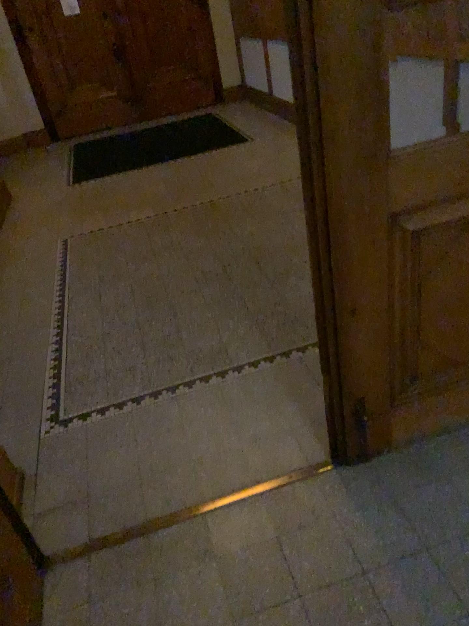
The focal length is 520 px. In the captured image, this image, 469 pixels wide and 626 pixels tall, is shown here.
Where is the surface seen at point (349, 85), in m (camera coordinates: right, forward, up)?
(0.27, 1.19, 0.51)

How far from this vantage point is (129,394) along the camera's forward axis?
2.37 meters

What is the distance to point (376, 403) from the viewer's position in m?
1.73

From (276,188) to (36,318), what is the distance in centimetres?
222

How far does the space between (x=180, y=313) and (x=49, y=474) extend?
1147mm

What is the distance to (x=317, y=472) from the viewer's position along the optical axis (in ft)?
5.97

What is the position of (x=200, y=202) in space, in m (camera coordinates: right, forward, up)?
(-0.28, 4.38, 0.87)

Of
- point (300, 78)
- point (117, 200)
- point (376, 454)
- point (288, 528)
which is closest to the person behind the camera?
point (300, 78)

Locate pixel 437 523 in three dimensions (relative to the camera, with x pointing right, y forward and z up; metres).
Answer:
(0.62, 1.58, -0.66)

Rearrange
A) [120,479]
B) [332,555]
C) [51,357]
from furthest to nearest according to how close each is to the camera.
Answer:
[51,357] > [120,479] > [332,555]

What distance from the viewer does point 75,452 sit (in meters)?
2.12

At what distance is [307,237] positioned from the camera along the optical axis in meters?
1.40

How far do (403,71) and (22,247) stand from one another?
3222 mm

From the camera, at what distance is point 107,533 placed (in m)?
1.75

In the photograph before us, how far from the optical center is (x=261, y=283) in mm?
3031

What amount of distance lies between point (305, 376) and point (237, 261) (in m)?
1.24

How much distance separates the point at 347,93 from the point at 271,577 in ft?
4.39

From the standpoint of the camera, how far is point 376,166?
1311 millimetres

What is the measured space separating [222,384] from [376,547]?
100 cm

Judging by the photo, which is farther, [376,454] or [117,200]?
[117,200]

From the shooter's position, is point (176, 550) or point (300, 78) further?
point (176, 550)

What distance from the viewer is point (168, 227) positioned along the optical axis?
4051 millimetres

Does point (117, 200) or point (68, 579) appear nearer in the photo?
point (68, 579)
